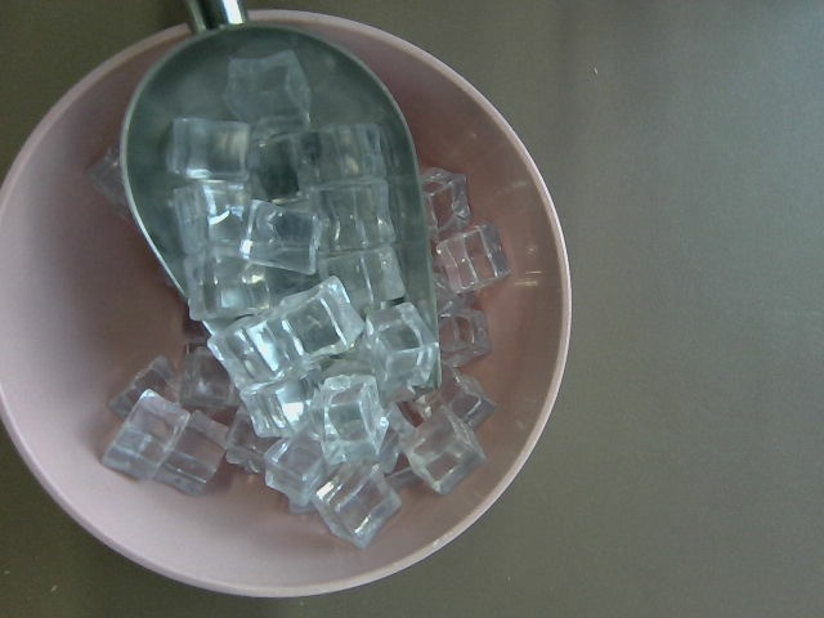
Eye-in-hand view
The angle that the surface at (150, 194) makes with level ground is 54 degrees.
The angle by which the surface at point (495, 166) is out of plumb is 11 degrees.
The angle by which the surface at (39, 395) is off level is 80 degrees.
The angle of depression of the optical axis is 86 degrees.
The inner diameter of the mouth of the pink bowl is 192 millimeters.
